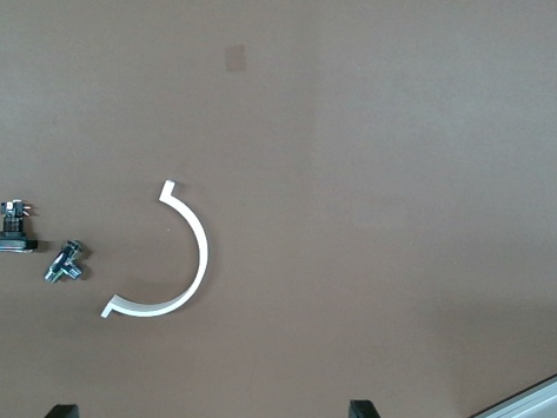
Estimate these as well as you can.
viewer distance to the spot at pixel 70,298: 22.6 in
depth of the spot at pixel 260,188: 22.5 in
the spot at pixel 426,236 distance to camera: 23.2 in
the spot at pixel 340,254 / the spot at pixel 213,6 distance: 13.3 in
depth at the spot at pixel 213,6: 21.5 in
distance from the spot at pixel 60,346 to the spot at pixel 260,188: 13.5 in
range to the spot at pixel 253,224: 22.7 in
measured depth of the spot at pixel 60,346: 22.9 in
